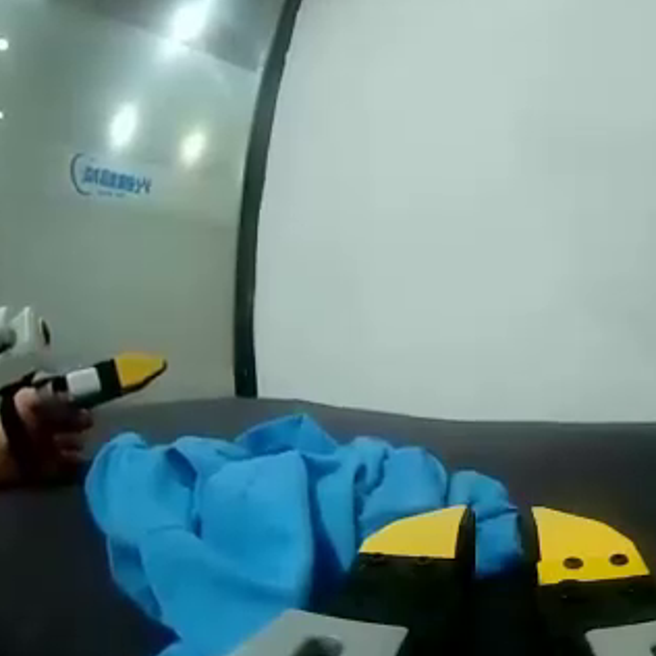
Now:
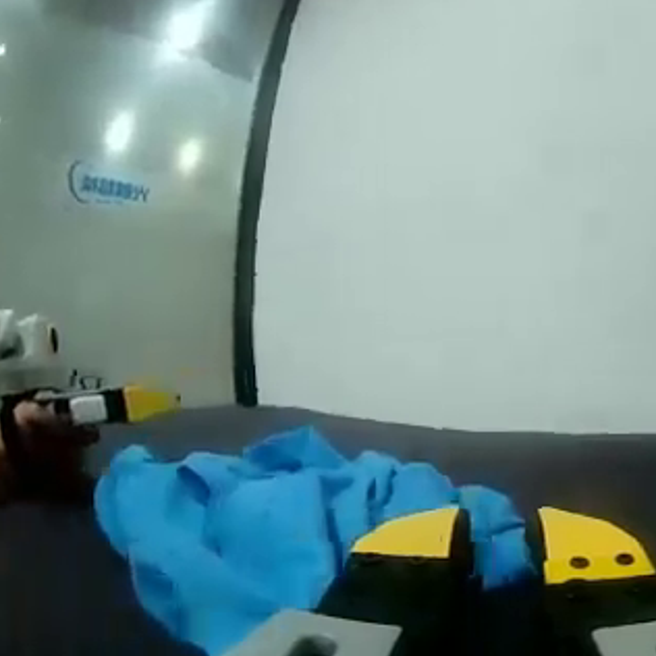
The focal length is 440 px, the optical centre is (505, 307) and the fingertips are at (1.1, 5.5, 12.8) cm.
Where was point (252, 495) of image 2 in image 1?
[231, 475]
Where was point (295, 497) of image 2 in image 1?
[277, 477]
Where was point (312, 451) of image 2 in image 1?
[305, 437]
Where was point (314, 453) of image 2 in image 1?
[307, 439]
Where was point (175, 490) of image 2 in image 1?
[162, 473]
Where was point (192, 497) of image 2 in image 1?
[178, 479]
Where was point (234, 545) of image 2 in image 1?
[214, 525]
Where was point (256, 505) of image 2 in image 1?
[235, 485]
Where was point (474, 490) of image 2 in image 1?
[467, 476]
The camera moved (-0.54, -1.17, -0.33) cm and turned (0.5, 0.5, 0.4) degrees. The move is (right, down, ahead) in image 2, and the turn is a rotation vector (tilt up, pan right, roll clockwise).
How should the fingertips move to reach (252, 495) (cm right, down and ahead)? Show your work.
Same point in image 1: (231, 475)
Lens distortion: too large to triangulate
Depth ~ 15.3 cm
Right of the camera ~ -10.8 cm
Down from the camera ~ 8.0 cm
Offset = (right, down, depth) - fingertips = (-10.8, 8.0, 15.3) - (1.1, 5.5, 12.8) = (-11.9, 2.5, 2.5) cm
Would closing now pinch that exact spot? no
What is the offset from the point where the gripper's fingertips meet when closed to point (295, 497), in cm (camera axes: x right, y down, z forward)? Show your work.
Same point in image 1: (277, 477)
Lens distortion: too large to triangulate
Depth ~ 15.9 cm
Right of the camera ~ -8.9 cm
Down from the camera ~ 8.1 cm
Offset = (right, down, depth) - fingertips = (-8.9, 8.1, 15.9) - (1.1, 5.5, 12.8) = (-10.0, 2.6, 3.1) cm
Would closing now pinch that exact spot? no
